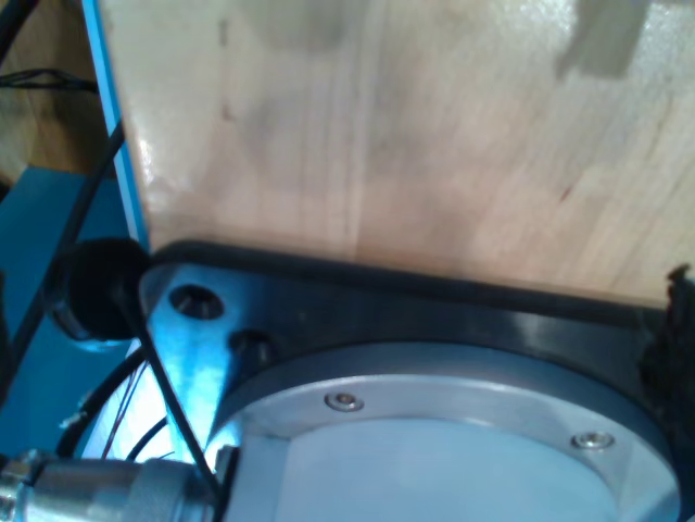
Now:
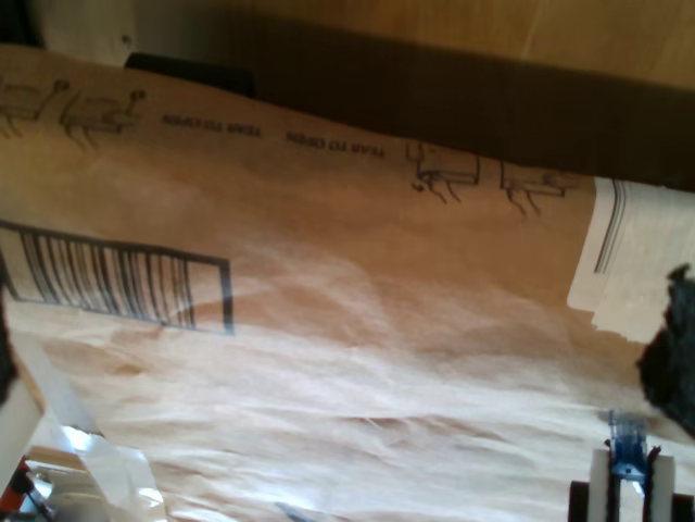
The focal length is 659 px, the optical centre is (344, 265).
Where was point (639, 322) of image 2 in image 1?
out of view
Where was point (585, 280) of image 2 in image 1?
out of view
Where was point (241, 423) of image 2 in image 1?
out of view
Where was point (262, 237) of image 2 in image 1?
out of view
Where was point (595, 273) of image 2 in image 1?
out of view
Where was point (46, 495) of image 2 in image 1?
out of view
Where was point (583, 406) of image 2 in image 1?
out of view
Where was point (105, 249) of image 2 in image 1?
out of view
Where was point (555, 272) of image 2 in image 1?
out of view
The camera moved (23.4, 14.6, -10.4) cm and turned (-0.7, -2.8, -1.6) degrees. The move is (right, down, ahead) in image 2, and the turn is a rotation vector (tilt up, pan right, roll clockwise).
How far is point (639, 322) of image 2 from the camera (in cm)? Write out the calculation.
Same point in image 1: out of view, so can't triangulate
Depth by eye ≈ 18.8 cm
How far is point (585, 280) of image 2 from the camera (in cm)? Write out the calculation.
Same point in image 1: out of view, so can't triangulate
Depth by eye ≈ 18.2 cm
